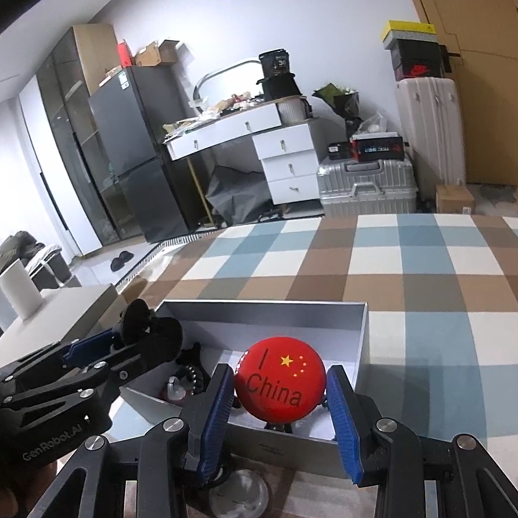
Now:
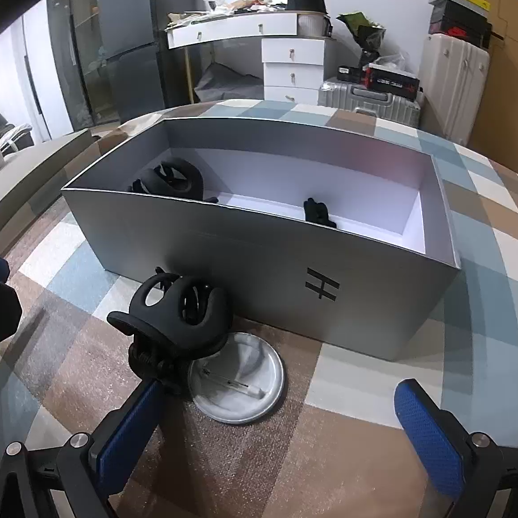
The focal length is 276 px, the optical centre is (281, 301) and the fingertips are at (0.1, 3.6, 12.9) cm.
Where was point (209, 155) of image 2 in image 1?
[207, 327]
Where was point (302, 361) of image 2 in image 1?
[282, 485]
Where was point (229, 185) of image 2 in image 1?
[229, 345]
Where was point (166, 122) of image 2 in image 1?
[166, 306]
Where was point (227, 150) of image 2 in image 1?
[219, 322]
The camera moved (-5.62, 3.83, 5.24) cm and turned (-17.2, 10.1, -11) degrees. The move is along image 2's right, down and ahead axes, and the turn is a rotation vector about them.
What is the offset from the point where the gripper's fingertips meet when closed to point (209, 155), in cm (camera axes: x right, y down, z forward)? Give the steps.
In image 1: (207, 327)
Lens distortion: too large to triangulate
Estimated depth ≈ 17.0 cm
Right of the camera ≈ -5.1 cm
Down from the camera ≈ -10.3 cm
Offset = (right, down, depth) − fingertips = (-5.1, -10.3, 17.0) − (0.1, 3.6, 12.9) = (-5.2, -13.9, 4.1) cm
Between the fingers? no
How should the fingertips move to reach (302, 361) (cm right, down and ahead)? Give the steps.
In image 1: (282, 485)
Lens distortion: too large to triangulate
Estimated depth ≈ 12.2 cm
Right of the camera = (x − centre x) × depth / focal length = (302 − 281) × 12.2 / 276 = 0.9 cm
Down from the camera = (y − centre y) × depth / focal length = (361 − 301) × 12.2 / 276 = 2.7 cm
Offset = (right, down, depth) − fingertips = (0.9, 2.7, 12.2) − (0.1, 3.6, 12.9) = (0.8, -0.9, -0.7) cm
Between the fingers? maybe
